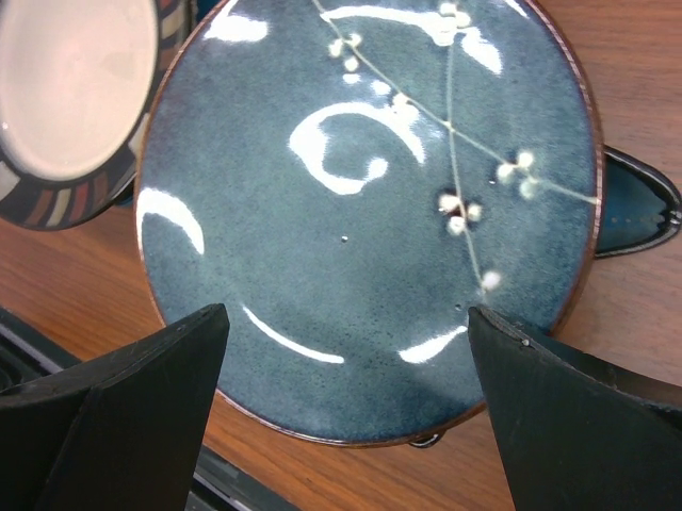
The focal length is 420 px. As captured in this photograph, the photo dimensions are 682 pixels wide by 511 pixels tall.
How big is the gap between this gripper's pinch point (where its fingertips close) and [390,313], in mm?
36

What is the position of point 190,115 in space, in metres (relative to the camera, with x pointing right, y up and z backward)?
(-0.080, 0.074, -0.210)

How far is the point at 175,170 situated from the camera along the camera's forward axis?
21.5 cm

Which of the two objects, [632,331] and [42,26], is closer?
[632,331]

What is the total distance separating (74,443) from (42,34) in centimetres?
32.6

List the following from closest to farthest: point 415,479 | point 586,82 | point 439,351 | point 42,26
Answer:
point 586,82, point 439,351, point 415,479, point 42,26

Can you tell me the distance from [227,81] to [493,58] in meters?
0.124

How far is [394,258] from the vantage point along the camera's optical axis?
0.592 feet

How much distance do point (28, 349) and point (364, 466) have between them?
0.347 m

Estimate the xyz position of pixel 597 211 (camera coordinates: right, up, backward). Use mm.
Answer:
(80, 16, -133)

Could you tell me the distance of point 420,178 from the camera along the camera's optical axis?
0.575ft

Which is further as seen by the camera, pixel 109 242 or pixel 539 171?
pixel 109 242

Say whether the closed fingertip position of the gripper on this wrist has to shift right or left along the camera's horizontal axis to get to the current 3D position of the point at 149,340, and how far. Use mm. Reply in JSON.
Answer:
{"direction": "left", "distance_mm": 49}

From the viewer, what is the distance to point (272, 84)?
19.9 cm

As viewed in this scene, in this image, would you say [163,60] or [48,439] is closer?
[48,439]

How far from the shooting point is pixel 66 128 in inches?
10.84

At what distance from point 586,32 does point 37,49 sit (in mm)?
336

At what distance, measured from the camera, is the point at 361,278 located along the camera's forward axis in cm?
18.7

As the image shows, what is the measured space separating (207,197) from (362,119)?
0.089 meters

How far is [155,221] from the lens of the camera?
216mm

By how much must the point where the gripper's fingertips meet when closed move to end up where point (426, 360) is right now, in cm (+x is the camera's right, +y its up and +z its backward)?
(3.2, -2.2, -1.9)

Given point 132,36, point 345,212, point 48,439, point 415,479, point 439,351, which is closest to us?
point 48,439

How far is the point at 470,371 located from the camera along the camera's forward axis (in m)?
0.157

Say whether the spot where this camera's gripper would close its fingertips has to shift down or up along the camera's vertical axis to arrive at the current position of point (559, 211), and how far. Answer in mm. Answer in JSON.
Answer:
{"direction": "up", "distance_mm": 35}

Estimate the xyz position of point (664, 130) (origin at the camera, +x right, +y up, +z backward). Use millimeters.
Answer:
(130, 54, -170)

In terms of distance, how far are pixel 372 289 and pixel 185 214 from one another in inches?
4.19

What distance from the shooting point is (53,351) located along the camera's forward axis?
371mm
